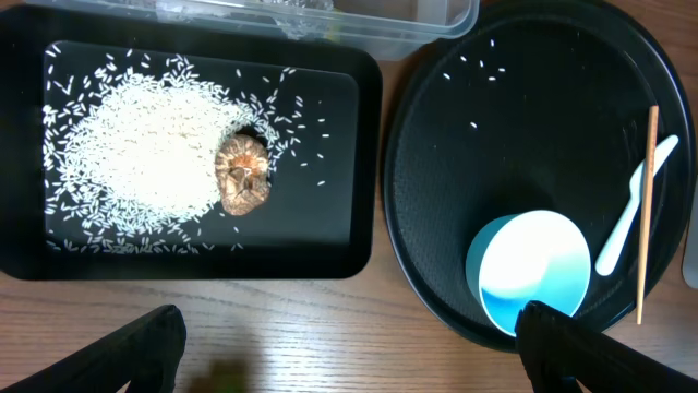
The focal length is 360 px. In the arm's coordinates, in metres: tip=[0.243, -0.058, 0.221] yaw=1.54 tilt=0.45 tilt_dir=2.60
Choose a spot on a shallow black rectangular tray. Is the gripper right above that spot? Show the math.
Shallow black rectangular tray: at (307, 234)
Where the gripper would land: (291, 217)
Gap right in the image ≈ 0.014 m
Gap up in the image ≈ -0.016 m
Image right, in the arm's axes = (cos(yaw), sin(yaw)) = (cos(1.54), sin(1.54)) = (0.031, 1.000)
Image up, in the arm's axes = (-sin(yaw), cos(yaw)) = (-1.000, 0.031)
Move = gap right × image right + gap up × image up = 0.014 × (0.031, 1.000) + (-0.016) × (-1.000, 0.031) = (0.016, 0.014) m
New position = tip + move = (0.243, -0.058) + (0.016, 0.014) = (0.259, -0.044) m
Distance to move = √(0.016² + 0.014²) = 0.021 m
Lined up (within 0.02 m)? 0.021 ≥ 0.02, so no
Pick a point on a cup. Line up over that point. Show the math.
Cup: at (527, 260)
Where the gripper would land: (291, 217)
Gap right in the image ≈ 0.239 m
Gap up in the image ≈ -0.046 m
Image right, in the arm's axes = (cos(yaw), sin(yaw)) = (cos(1.54), sin(1.54)) = (0.031, 1.000)
Image up, in the arm's axes = (-sin(yaw), cos(yaw)) = (-1.000, 0.031)
Move = gap right × image right + gap up × image up = 0.239 × (0.031, 1.000) + (-0.046) × (-1.000, 0.031) = (0.053, 0.238) m
New position = tip + move = (0.243, -0.058) + (0.053, 0.238) = (0.296, 0.180) m
Distance to move = √(0.053² + 0.238²) = 0.244 m
Lined up before moving (within 0.02 m)? 0.244 ≥ 0.02, so no
